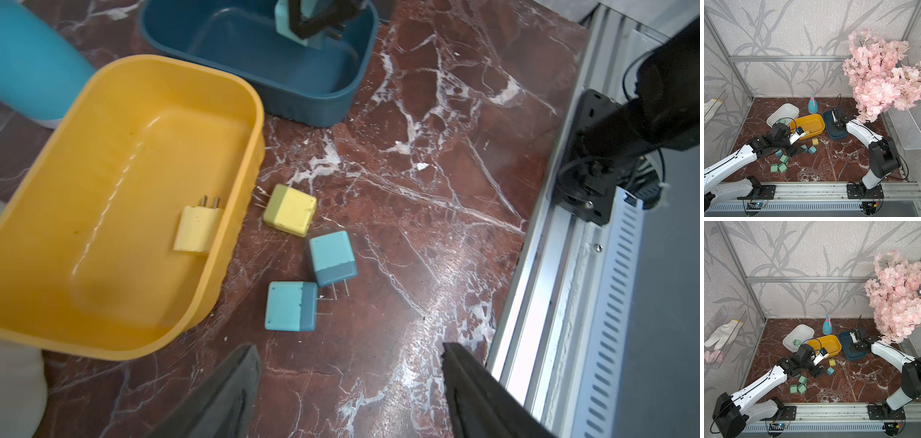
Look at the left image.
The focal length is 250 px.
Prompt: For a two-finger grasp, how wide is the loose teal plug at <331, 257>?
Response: 4.2 cm

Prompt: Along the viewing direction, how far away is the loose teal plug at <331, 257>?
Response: 24.4 cm

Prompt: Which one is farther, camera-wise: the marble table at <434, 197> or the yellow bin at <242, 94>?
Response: The marble table

